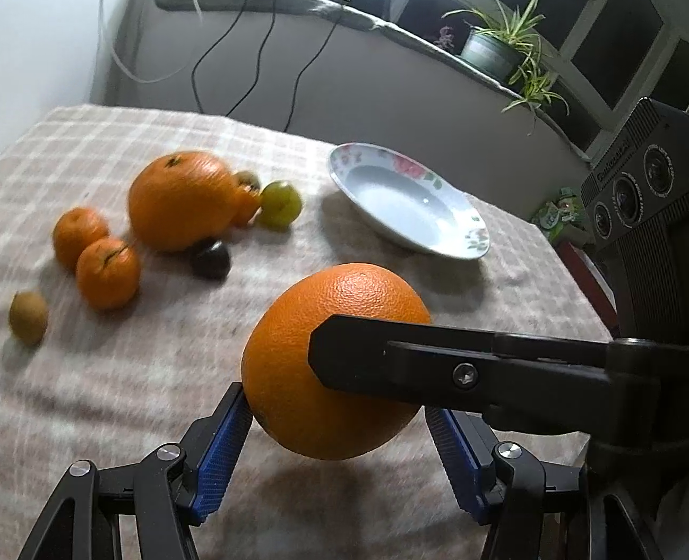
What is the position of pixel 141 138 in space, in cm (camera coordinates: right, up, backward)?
(-20.4, 14.8, -26.4)

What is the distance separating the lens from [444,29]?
1.025m

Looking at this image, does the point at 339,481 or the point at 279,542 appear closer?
the point at 279,542

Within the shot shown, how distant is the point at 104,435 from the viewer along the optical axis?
105mm

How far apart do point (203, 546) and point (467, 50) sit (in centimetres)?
94.8

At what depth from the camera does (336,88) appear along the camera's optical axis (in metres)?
0.583

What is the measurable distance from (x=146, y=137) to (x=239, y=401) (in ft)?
0.995

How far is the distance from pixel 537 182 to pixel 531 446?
89.5 centimetres

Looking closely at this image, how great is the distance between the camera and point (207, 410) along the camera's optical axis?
13.6cm

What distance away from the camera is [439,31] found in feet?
3.406

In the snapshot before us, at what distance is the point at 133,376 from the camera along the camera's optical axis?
130 millimetres

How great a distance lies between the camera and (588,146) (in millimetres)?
1573

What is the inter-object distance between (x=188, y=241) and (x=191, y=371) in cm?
7.9

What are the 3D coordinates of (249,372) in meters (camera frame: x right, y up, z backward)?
(-0.030, -0.029, -0.098)

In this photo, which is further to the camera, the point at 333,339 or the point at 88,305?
the point at 88,305

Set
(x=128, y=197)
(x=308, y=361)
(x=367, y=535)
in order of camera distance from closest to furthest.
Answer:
(x=308, y=361) < (x=367, y=535) < (x=128, y=197)

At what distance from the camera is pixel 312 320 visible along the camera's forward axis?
0.097 metres

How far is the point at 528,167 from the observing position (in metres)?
0.793

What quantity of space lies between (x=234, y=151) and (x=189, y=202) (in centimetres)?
16.7

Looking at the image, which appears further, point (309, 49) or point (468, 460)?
point (309, 49)

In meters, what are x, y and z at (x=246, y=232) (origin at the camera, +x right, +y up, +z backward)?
(-0.072, 0.035, -0.230)

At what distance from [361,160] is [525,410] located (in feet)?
1.067

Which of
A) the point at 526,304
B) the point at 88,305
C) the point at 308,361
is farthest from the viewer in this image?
the point at 526,304
